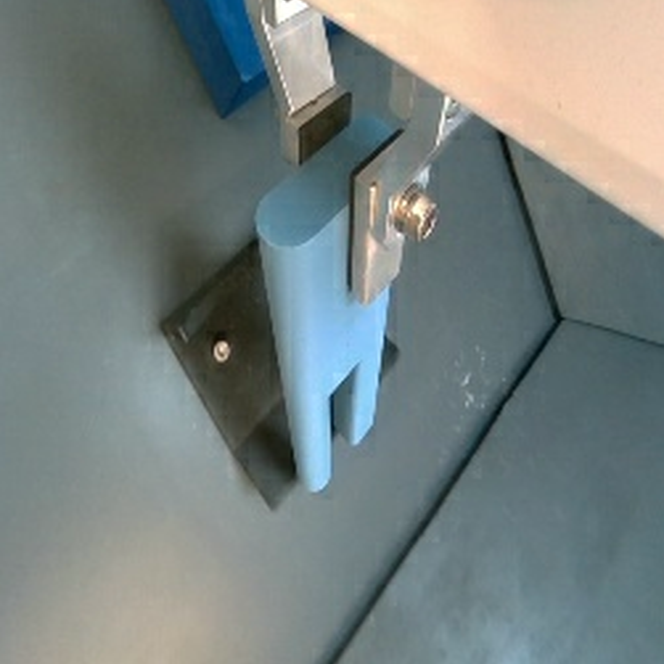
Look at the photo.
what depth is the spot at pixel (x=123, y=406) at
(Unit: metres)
About 0.242 m.
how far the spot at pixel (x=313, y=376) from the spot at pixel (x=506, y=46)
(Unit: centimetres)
About 11.9 cm.
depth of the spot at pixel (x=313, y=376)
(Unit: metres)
About 0.170 m.
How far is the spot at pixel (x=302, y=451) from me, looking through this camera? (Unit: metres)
About 0.211 m.
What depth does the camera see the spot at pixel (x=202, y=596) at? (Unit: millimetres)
About 267 mm.
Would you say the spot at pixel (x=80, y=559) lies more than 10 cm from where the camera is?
Yes.
